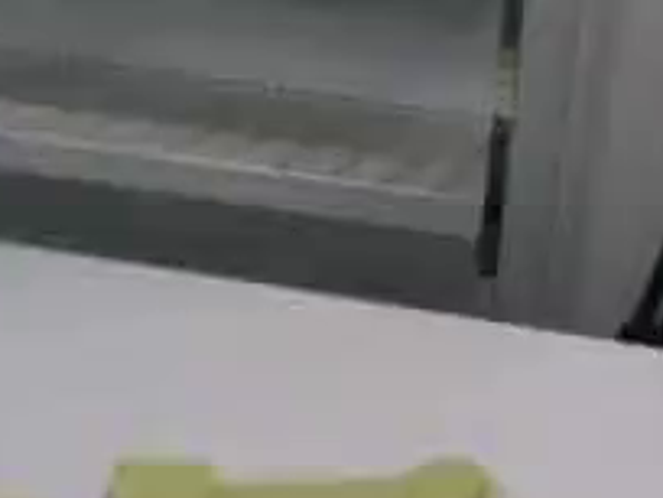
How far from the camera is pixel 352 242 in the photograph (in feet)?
4.880

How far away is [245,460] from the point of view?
0.464 metres

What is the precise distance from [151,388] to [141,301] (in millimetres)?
109

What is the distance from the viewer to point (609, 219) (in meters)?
1.582

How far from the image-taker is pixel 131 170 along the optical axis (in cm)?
118.6

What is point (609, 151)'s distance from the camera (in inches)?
61.35

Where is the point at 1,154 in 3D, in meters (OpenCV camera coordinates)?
(-0.333, -0.093, 1.231)

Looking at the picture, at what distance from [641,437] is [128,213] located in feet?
3.885

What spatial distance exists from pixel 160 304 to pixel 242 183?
0.526m

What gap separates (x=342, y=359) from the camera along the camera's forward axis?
0.567 m

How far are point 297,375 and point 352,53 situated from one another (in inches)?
38.70

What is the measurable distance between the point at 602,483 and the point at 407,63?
1.060m

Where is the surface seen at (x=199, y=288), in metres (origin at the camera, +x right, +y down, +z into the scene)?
(-0.072, 0.024, 0.648)

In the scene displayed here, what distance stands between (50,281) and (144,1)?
966 mm

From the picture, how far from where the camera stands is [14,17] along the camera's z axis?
1.615 m

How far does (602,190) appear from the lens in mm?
1574

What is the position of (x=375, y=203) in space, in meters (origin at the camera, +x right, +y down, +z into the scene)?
(0.047, -0.044, 1.093)

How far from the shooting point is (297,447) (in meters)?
0.474
